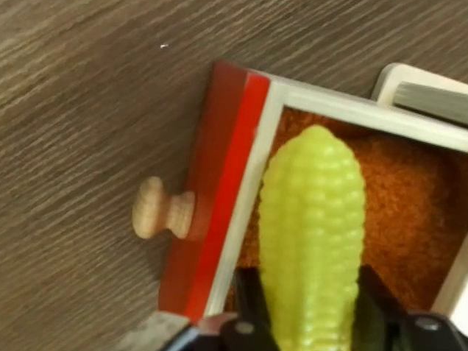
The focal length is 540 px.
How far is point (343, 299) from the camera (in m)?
0.153
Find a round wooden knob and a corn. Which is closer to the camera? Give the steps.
Round wooden knob: pixel (162, 212), depth ≈ 22.8 cm
Corn: pixel (312, 180), depth ≈ 14.3 cm
Depths: 14.3 < 22.8
Closer: corn
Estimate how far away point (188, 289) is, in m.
0.183
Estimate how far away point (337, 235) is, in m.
0.147
